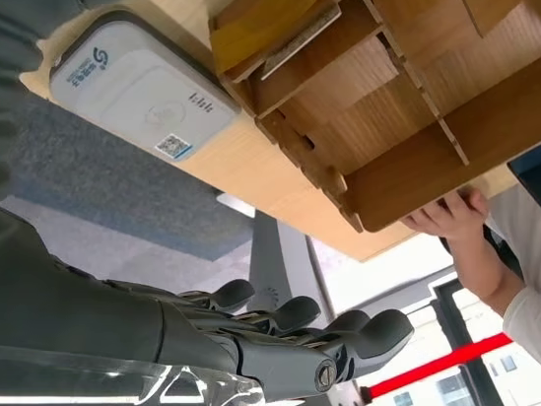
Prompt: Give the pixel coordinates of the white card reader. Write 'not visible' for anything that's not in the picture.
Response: (143, 96)

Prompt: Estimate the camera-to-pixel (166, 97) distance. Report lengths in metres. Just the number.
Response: 0.307

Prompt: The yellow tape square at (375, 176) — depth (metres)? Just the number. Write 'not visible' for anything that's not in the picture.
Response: not visible

